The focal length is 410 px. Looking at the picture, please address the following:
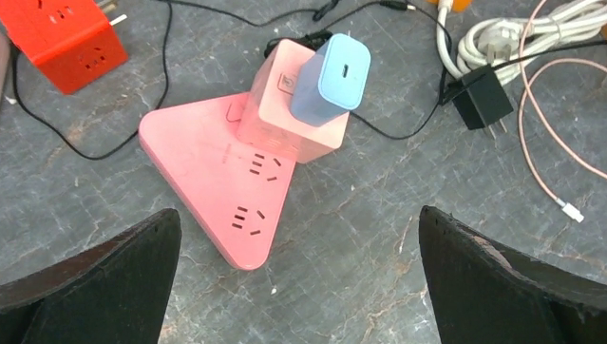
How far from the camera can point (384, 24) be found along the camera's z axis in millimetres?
391

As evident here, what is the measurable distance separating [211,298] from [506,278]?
265 millimetres

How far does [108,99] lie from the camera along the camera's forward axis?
0.33 meters

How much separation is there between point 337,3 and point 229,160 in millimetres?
196

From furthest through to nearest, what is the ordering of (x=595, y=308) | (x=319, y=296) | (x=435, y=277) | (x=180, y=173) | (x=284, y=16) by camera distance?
1. (x=284, y=16)
2. (x=319, y=296)
3. (x=180, y=173)
4. (x=435, y=277)
5. (x=595, y=308)

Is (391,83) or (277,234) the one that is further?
(391,83)

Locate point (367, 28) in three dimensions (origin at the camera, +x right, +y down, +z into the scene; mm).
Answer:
(60, -137, 387)

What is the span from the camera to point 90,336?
0.09 m

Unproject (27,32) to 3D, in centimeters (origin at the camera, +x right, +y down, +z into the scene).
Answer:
(-18.9, -9.5, 27.6)

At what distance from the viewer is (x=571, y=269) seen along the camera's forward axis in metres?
0.36

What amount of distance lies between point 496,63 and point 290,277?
26.6 centimetres

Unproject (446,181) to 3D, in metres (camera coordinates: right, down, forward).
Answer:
(0.128, 0.009, 0.365)

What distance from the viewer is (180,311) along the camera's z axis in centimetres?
30.8

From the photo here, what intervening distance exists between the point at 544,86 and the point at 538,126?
46 mm

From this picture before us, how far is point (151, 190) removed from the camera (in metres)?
0.32

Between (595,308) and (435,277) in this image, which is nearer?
(595,308)

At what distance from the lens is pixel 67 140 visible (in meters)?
0.32

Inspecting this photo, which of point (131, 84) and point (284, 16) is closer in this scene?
point (131, 84)

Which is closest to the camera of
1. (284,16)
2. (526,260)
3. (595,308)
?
(595,308)

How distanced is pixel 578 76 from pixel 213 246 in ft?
1.29

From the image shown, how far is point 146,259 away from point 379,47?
326mm

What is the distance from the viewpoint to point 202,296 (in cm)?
31.3

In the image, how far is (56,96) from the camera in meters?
0.33
